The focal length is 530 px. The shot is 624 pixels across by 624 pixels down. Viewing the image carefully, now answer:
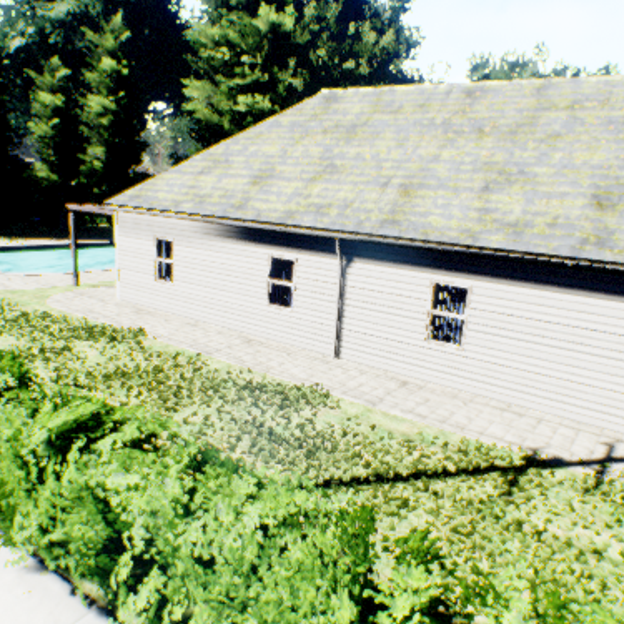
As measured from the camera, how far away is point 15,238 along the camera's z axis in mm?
35749

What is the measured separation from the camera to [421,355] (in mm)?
13068

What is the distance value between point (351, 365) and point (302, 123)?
29.4 ft

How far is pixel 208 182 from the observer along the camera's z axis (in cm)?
1763

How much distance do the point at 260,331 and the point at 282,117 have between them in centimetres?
810

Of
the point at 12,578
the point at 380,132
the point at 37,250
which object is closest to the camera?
the point at 12,578

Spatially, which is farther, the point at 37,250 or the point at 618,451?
the point at 37,250

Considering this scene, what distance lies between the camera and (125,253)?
1925cm

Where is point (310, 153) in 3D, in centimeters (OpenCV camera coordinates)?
(-4, -487, 1675)

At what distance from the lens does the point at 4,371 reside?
7.32 meters

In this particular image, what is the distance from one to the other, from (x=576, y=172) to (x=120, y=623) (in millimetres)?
12352

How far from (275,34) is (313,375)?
38163 millimetres

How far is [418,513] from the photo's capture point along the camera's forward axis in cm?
740

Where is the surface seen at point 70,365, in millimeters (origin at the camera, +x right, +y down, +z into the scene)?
(-5668, 1273, 12600)

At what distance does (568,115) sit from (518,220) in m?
4.17

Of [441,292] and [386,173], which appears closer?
[441,292]

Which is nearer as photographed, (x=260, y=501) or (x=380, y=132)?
(x=260, y=501)

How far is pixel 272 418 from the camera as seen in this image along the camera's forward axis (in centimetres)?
1031

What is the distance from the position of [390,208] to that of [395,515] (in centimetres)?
826

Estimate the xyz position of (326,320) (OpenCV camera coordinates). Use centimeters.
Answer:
(42, 25, 1458)

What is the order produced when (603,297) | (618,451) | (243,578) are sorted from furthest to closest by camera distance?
(603,297) > (618,451) > (243,578)

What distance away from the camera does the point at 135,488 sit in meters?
4.74

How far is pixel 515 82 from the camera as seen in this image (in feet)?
51.4
